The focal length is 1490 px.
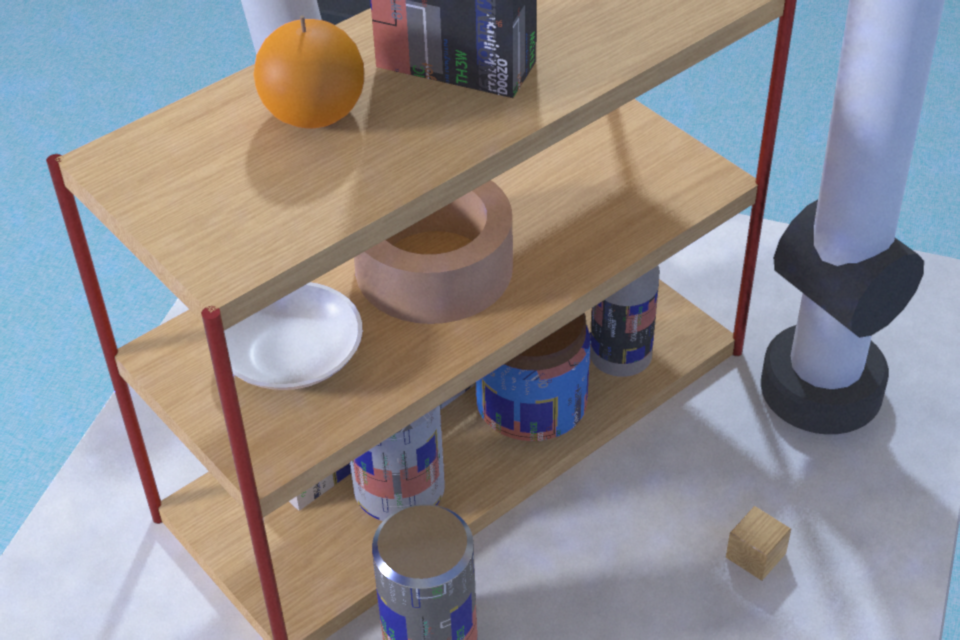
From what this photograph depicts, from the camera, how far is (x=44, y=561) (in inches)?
43.48

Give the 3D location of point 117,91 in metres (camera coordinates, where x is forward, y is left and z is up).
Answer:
(2.806, 0.684, 0.431)

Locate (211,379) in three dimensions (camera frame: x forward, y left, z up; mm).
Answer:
(978, 177, -39)

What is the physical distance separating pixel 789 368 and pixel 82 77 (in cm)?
200.6

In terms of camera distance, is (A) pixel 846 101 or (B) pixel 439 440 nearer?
(A) pixel 846 101

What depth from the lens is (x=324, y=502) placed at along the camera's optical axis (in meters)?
1.115

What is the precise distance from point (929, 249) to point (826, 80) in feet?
1.558

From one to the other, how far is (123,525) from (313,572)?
16.2cm

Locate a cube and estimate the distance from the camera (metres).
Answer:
(758, 543), 1.064 metres

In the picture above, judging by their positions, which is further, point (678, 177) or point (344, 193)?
point (678, 177)

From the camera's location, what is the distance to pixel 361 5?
2.575 meters

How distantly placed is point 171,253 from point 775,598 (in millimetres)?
514

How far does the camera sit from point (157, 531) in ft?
3.679

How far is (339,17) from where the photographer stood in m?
2.563

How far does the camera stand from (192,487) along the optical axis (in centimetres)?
112.7

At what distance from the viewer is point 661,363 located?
3.957 ft

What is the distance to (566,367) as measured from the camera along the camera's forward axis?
3.607ft

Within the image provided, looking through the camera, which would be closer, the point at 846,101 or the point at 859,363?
the point at 846,101
